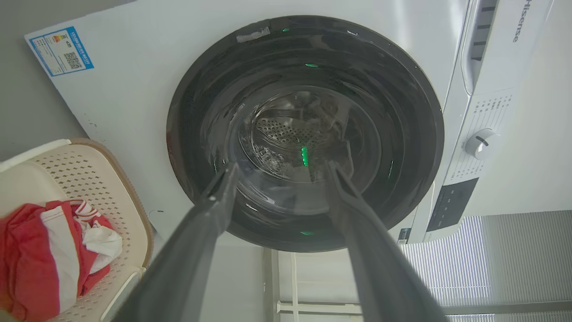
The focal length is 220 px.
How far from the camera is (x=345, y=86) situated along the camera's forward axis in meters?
0.349

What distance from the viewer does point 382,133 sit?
389mm

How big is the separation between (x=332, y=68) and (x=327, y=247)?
40.8cm

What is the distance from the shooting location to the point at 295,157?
51.1 cm

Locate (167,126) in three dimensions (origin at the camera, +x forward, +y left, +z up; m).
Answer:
(0.394, 0.212, 0.050)

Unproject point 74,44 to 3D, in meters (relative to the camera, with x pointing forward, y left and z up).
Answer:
(0.369, 0.372, 0.194)

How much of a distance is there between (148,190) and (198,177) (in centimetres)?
20.7

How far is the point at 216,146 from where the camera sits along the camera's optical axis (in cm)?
43.3

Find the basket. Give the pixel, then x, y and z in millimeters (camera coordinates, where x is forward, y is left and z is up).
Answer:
(90,166), at (409, 374, -23)

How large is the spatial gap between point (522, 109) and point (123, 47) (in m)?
0.750

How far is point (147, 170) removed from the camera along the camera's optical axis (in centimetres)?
52.1

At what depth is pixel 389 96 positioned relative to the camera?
1.114 feet

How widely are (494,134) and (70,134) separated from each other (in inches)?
34.50

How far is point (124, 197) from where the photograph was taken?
44.5 centimetres

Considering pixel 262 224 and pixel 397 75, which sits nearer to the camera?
pixel 397 75

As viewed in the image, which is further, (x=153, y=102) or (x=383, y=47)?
(x=153, y=102)

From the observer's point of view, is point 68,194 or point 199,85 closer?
point 199,85

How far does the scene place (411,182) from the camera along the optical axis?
418 millimetres
